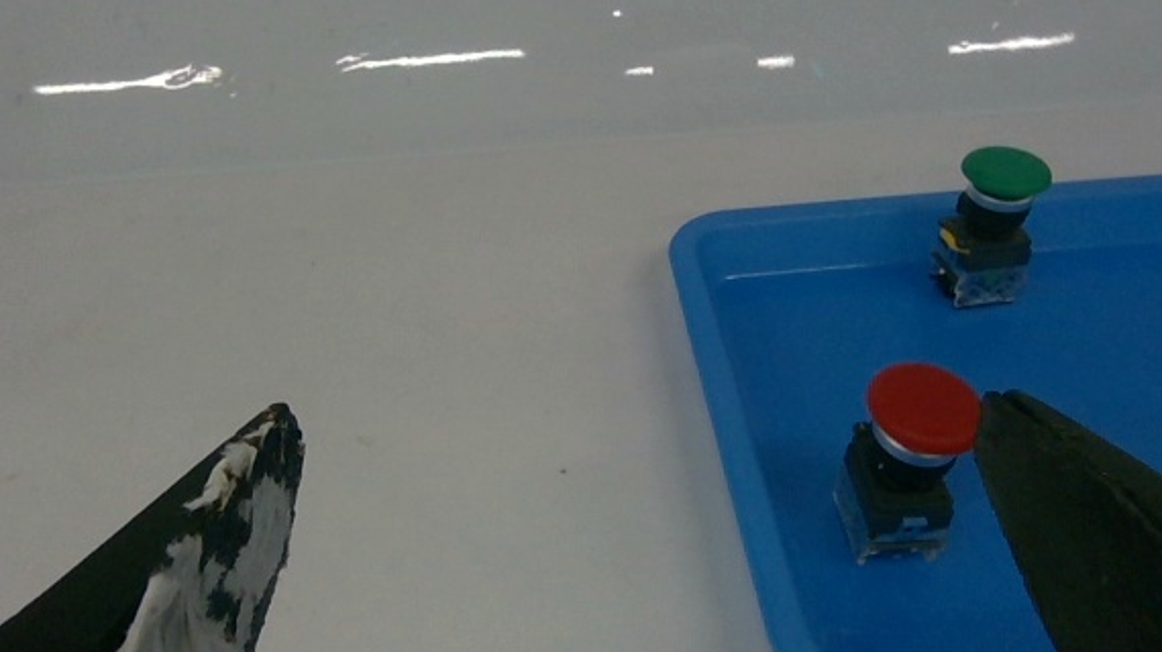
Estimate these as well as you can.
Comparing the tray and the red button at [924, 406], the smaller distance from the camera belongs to the red button.
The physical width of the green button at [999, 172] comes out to 3.8 cm.
